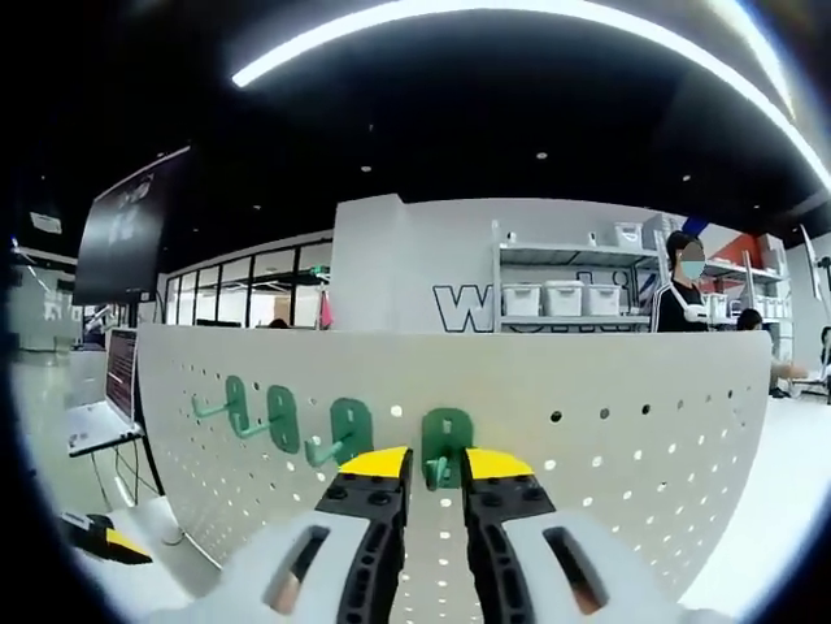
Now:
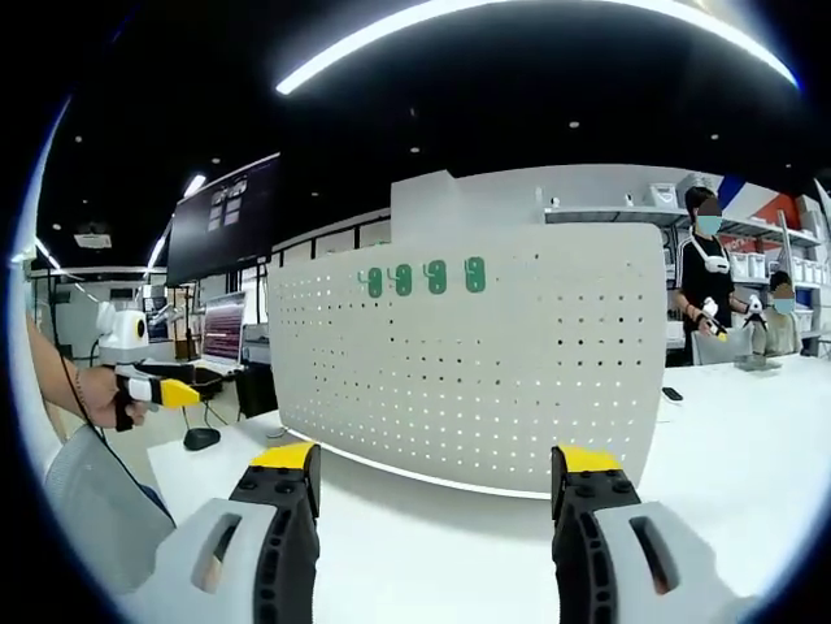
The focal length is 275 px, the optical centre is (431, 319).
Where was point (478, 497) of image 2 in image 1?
out of view
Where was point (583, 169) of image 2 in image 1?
[544, 204]
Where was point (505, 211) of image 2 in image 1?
[456, 243]
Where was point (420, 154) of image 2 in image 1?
[371, 173]
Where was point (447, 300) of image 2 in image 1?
hidden
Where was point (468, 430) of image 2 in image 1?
out of view
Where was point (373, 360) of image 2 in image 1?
[258, 526]
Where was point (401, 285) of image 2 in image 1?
[282, 431]
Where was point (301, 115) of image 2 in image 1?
[256, 116]
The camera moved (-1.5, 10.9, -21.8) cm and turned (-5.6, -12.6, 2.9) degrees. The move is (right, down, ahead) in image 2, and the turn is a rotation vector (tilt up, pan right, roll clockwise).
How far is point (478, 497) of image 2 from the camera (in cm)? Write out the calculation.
Match in image 1: out of view, so can't triangulate
Estimated depth ~ 33.8 cm
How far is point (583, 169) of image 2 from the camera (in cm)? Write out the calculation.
Match in image 1: (544, 204)
Lens distortion: too large to triangulate
Estimated depth ~ 229.2 cm
